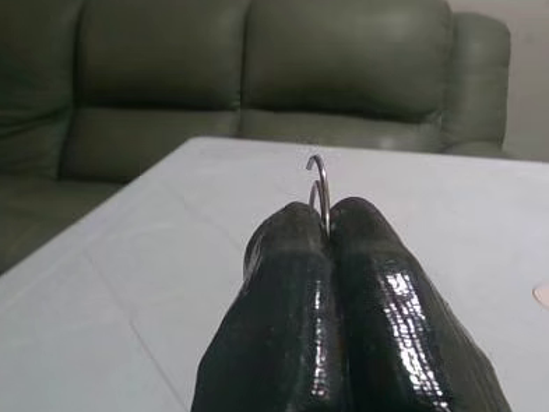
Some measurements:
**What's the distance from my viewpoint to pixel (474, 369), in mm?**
63 mm

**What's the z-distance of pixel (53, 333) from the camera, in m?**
0.315 m

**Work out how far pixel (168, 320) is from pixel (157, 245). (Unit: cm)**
11.5 cm

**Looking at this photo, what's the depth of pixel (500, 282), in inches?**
15.9 in

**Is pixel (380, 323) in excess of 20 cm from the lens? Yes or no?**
No

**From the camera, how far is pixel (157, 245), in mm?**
438 mm

